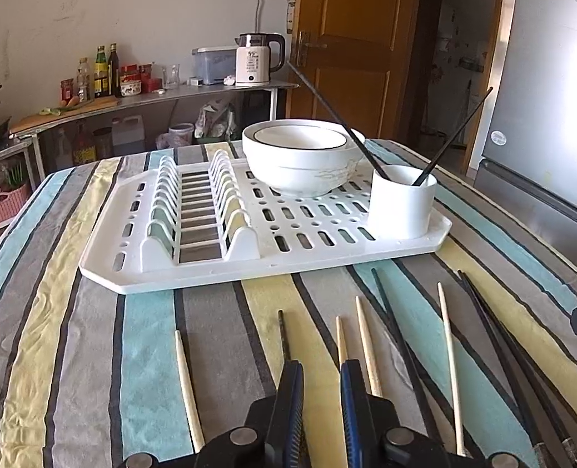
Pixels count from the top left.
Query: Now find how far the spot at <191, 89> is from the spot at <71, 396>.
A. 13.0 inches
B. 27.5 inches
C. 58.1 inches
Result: C
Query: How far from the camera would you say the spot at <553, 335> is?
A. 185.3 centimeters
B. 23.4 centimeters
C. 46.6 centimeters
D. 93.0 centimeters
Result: B
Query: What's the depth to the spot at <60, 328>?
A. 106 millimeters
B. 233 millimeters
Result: B
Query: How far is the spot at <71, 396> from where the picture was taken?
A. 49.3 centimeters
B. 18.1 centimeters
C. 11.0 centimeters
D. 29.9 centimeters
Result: B
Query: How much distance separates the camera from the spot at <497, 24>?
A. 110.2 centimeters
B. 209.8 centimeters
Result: B
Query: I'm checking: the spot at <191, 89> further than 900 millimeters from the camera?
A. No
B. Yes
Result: B
